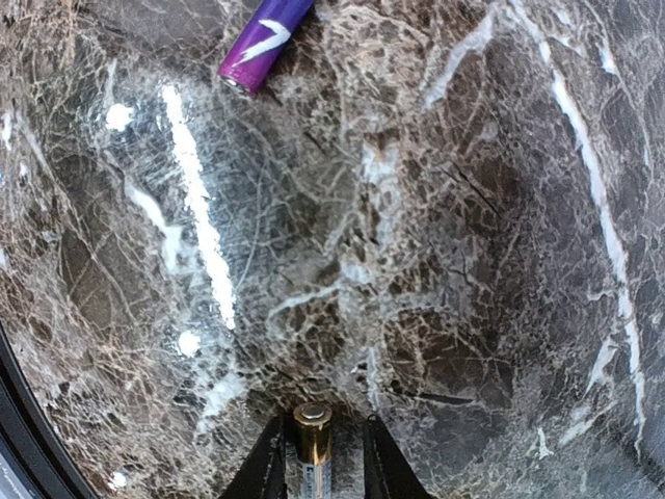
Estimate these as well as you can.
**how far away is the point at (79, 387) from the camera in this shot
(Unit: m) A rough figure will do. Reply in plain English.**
Around 0.09 metres.

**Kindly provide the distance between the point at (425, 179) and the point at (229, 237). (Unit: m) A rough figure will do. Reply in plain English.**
Approximately 0.05 metres.

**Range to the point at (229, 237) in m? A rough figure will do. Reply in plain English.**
Looks like 0.08 metres.

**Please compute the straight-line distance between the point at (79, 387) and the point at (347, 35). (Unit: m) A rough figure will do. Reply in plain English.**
Roughly 0.13 metres.

